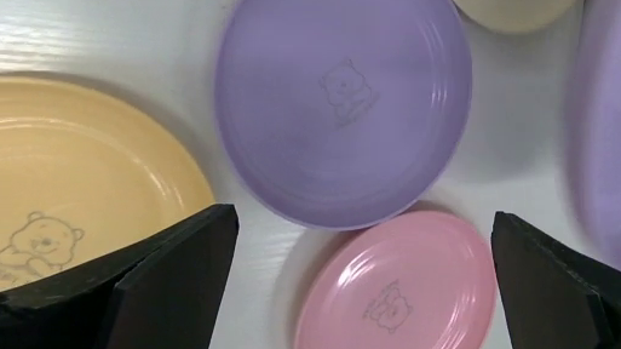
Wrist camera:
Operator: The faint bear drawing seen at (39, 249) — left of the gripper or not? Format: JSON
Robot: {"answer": true}
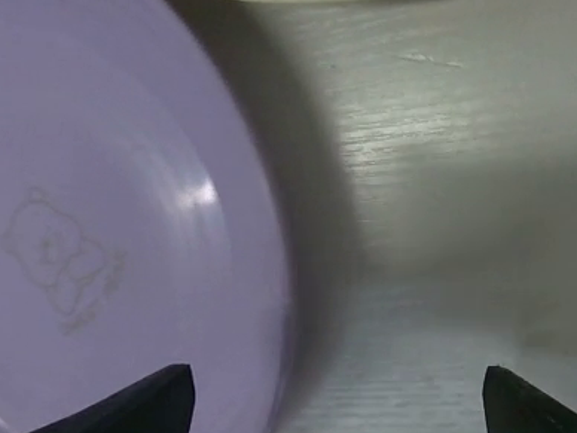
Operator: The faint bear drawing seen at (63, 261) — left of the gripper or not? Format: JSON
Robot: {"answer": true}
